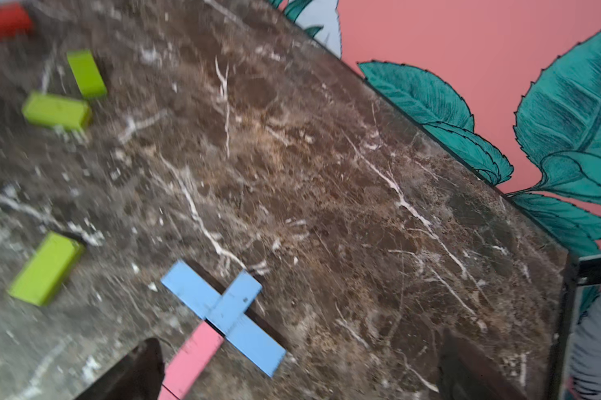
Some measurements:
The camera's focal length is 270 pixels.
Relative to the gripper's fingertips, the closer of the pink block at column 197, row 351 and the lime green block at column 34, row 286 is the pink block.
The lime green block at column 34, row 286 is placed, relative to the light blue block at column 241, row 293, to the left in this shot.
